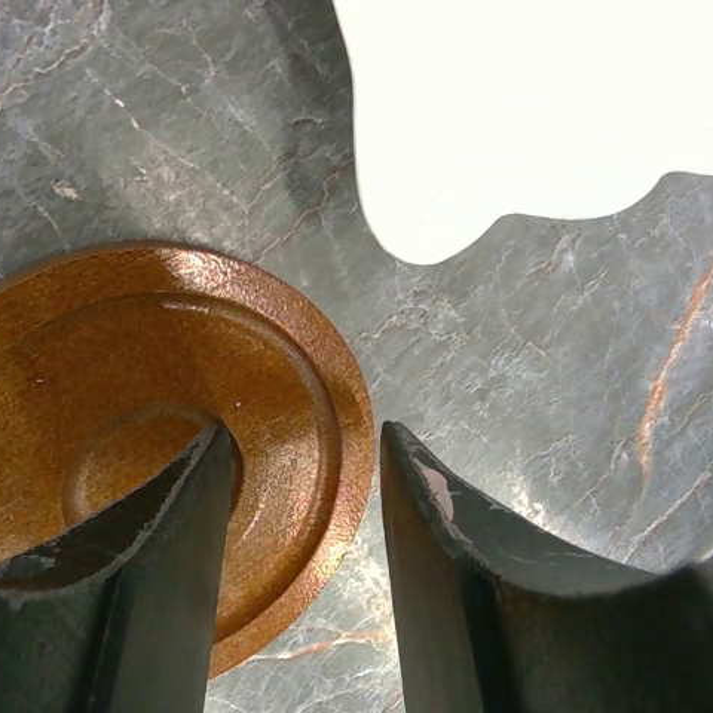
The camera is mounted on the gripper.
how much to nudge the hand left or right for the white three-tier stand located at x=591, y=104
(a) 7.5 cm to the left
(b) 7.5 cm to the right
(b) 7.5 cm to the right
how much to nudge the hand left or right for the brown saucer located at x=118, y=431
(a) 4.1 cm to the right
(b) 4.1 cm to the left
(b) 4.1 cm to the left
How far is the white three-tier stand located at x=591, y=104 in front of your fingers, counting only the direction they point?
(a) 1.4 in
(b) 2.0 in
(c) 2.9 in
(c) 2.9 in
